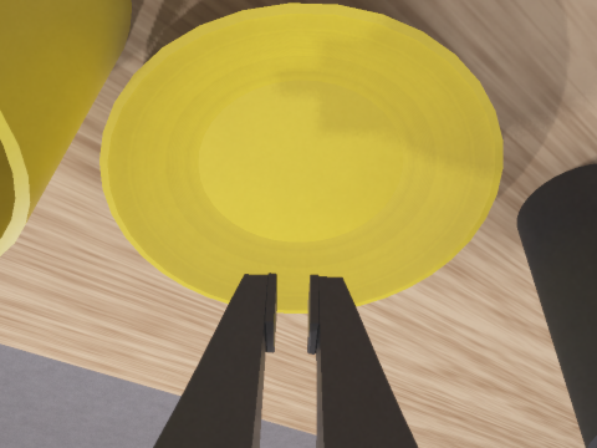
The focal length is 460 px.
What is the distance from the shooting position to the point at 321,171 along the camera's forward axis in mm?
210

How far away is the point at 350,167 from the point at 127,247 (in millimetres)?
130

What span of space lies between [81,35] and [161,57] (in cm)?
3.3

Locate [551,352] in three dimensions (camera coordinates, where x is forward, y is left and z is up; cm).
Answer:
(34.3, -18.8, -9.6)

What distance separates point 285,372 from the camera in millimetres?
357

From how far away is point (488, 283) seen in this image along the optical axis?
0.280 m

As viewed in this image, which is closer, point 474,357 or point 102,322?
point 102,322

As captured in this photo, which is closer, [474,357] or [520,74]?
[520,74]

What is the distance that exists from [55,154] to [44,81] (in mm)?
19

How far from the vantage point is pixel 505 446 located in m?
0.481

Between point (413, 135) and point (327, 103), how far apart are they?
0.129 feet

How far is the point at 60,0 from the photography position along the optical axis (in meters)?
0.110

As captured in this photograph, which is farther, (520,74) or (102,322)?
(102,322)

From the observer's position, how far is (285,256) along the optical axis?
0.247m

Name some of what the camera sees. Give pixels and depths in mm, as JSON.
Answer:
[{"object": "plate", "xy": [301, 153], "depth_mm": 203}]

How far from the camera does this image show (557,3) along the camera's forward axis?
0.537 feet

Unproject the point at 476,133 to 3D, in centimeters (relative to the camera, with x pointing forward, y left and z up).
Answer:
(17.7, -6.9, 3.5)

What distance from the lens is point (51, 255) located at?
0.835 feet
